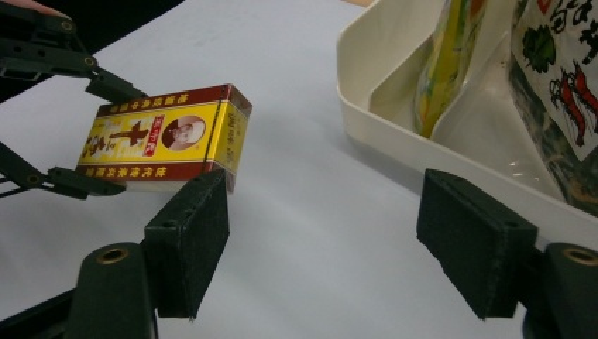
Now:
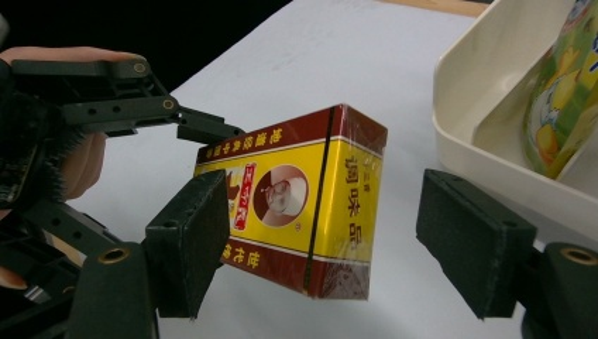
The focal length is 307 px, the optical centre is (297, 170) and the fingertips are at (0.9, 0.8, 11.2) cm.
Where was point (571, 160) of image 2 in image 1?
[439, 120]
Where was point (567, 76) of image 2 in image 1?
[438, 54]
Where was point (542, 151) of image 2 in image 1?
[421, 116]
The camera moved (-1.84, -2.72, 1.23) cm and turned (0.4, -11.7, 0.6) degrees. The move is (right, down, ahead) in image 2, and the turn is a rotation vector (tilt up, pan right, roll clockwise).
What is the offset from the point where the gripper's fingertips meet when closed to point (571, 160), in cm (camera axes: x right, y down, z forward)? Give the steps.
Match in image 1: (439, 120)
Lens distortion: small
Corrected for the turn = (439, 120) rotated by (-0.4, 11.7, -0.6) degrees = (523, 114)
Disparity in x = 523 - 571 = -48 px
Pixels from centre = 523 - 297 = 226 px
Depth = (focal length * move right - pixels from centre * move ahead) / disparity = (307 * (-1.84) - 226 * 1.23) / (-48) = (-564.88 - 277.98) / (-48) = -842.86 / (-48) = 17.6 cm
Right of the camera ~ 15.9 cm
Down from the camera ~ -0.6 cm
Offset = (right, down, depth) - fingertips = (15.9, -0.6, 17.6) - (0.9, 0.8, 11.2) = (15.0, -1.4, 6.4) cm
Is that point where the fingertips would close? no
